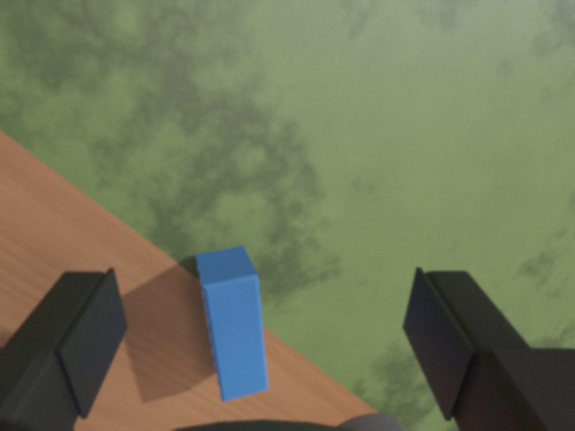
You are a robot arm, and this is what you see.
**At what distance from the camera does the block at column 234, row 321 appear? Roughly is fine. Spell it out.**
One hundred seventy-seven millimetres

**what depth is the surface at column 167, row 196 at
Roughly is fine. Spell it out.**
One hundred seventy-eight millimetres

**Determine whether the surface at column 113, row 53 is positioned farther from the camera than the surface at column 386, row 240. (yes/no)**
No

**What's the camera depth reading for the surface at column 22, row 128? Roughly is fine. Spell it out.**
One hundred forty-six millimetres

**how far past the surface at column 522, row 30 is the surface at column 551, row 224, depth-wise
Roughly is fine. Spell it out.**
Sixty-eight millimetres

